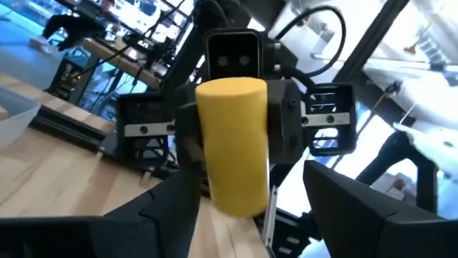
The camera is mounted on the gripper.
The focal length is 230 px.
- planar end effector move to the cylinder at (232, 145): Left: 1.0 centimetres, up: 1.7 centimetres
